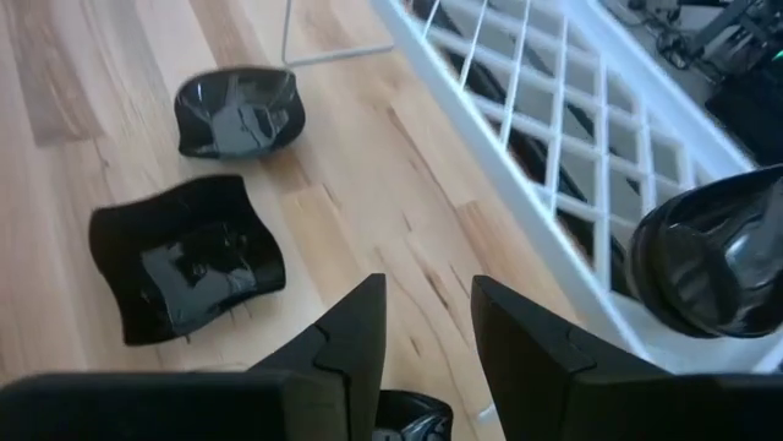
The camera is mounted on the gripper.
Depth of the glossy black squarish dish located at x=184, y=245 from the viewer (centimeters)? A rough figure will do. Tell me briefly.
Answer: About 26 centimetres.
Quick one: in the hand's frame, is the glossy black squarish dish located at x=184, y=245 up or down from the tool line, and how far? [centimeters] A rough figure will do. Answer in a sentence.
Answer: In the gripper frame, the vertical correction needed to align with the glossy black squarish dish located at x=184, y=245 is 5 centimetres down.
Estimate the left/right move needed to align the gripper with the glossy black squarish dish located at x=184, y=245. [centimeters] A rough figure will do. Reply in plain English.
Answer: For the glossy black squarish dish located at x=184, y=245: 14 centimetres to the left.
